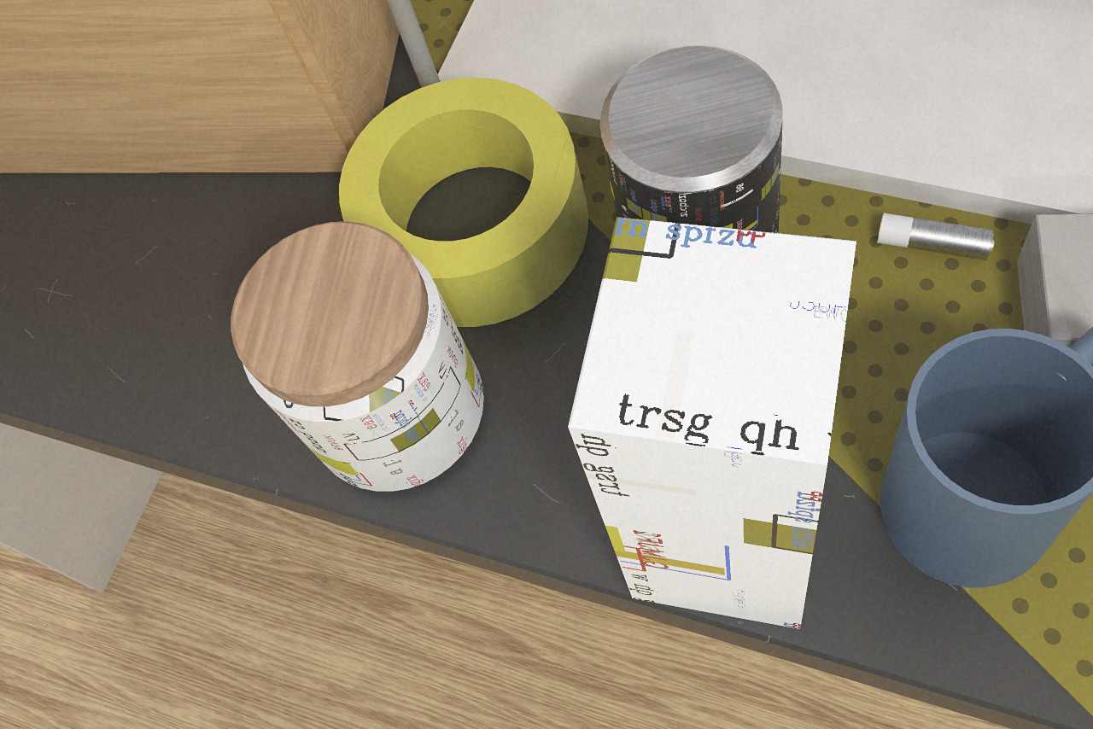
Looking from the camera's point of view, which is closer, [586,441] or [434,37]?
[586,441]

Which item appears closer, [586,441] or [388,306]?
[586,441]

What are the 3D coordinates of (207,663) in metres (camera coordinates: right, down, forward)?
(-0.403, 0.356, 1.343)

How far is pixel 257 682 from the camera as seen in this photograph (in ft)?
4.341

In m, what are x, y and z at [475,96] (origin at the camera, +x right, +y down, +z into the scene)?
(-0.035, -0.132, 0.558)

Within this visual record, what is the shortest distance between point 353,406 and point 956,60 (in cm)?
34.6

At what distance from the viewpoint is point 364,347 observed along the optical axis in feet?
1.432

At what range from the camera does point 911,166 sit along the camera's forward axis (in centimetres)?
53.8

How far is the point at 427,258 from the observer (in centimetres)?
52.1

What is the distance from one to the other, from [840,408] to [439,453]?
181 millimetres

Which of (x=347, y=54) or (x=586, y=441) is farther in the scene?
(x=347, y=54)

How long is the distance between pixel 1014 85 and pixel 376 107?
327mm

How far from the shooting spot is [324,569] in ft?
4.498

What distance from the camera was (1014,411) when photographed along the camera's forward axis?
1.499 ft

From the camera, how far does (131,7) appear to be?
0.511 meters

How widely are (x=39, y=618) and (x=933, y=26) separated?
1270 mm

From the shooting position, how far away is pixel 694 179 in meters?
0.443
